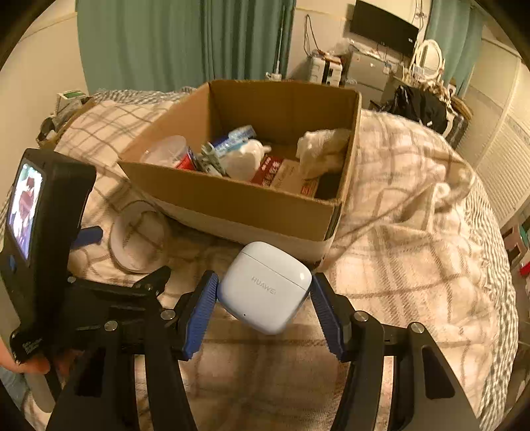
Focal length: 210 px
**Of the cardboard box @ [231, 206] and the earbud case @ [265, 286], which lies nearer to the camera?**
The nearer one is the earbud case.

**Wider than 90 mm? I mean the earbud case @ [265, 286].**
nope

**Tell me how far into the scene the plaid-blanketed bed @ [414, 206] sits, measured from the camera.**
I'd estimate 17.8 cm.

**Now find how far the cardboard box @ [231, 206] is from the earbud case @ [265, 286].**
roughly 6.2 cm

